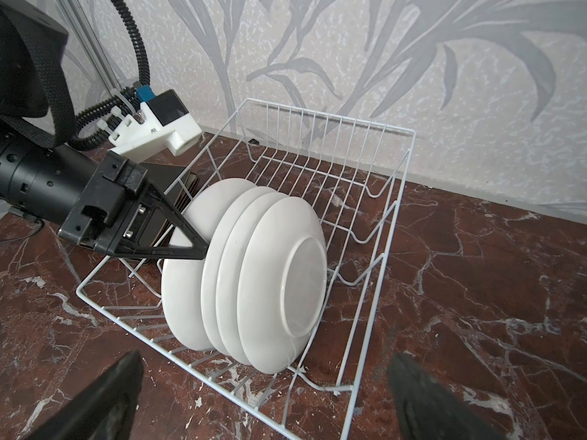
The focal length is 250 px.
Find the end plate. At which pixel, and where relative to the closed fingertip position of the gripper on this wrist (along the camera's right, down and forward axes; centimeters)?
(181,304), offset (-9.8, 2.8, 14.1)

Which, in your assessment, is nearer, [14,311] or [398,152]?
[14,311]

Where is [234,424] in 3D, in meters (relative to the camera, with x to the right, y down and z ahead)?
(-0.075, 0.242, 0.303)

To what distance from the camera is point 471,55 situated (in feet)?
1.360

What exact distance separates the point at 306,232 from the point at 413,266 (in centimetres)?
23.5

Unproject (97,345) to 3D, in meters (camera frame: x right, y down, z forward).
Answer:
(-0.300, 0.181, 0.341)

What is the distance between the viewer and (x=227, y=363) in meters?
0.341

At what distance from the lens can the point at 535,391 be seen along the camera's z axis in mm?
347

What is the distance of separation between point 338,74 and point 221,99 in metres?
0.295

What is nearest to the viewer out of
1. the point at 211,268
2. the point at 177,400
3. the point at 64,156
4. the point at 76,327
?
the point at 64,156

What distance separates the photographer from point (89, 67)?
613 millimetres

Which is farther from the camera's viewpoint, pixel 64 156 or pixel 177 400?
pixel 177 400

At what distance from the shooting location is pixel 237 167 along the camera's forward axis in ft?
1.869

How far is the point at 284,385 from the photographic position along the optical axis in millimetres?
331

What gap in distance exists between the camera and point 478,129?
1.592 feet

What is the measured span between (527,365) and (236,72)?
0.678m

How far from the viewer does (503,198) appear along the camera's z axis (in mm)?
551

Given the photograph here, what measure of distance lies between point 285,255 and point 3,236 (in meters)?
0.629
